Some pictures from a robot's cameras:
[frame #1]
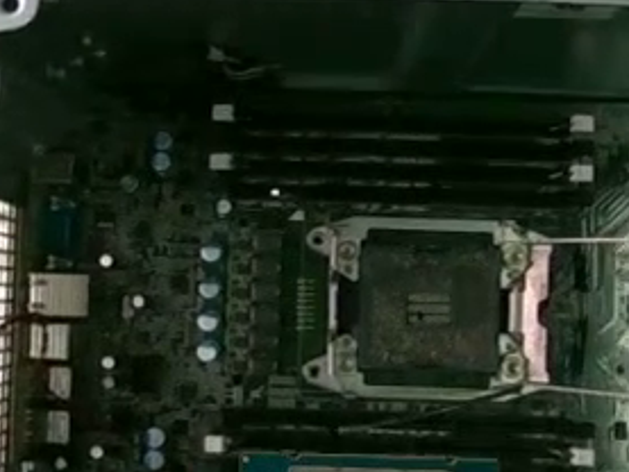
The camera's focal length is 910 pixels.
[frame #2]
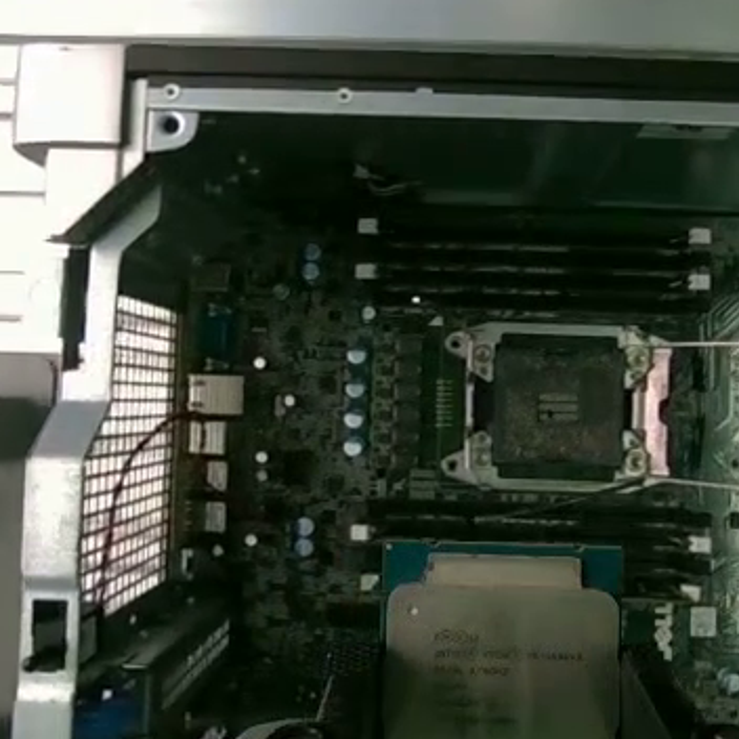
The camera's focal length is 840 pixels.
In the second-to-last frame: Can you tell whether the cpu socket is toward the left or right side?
Right.
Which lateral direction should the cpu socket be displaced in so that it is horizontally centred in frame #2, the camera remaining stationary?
Left.
